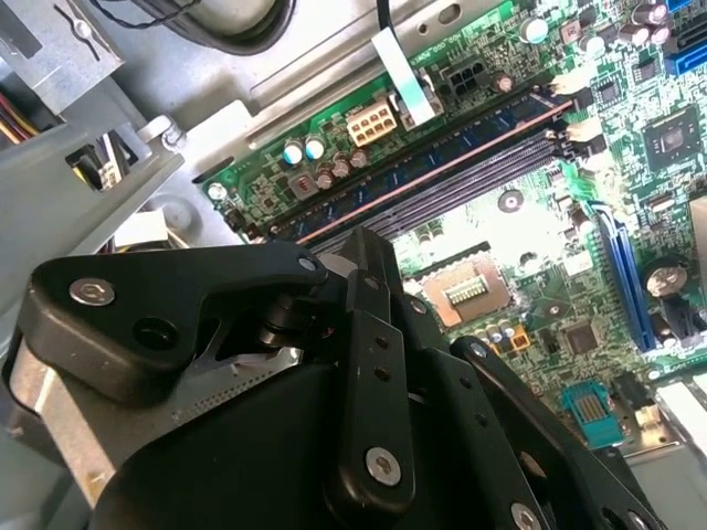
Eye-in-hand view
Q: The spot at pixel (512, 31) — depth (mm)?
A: Roughly 169 mm.
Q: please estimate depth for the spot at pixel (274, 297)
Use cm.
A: That's 10.4 cm.
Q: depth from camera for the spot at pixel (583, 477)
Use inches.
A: It's roughly 3.2 in from the lens.
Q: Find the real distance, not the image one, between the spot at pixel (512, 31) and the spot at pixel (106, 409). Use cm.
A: Best guess: 18.3 cm.
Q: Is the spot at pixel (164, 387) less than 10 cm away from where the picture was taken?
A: yep
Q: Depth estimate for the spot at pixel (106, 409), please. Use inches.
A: It's about 2.5 in away.
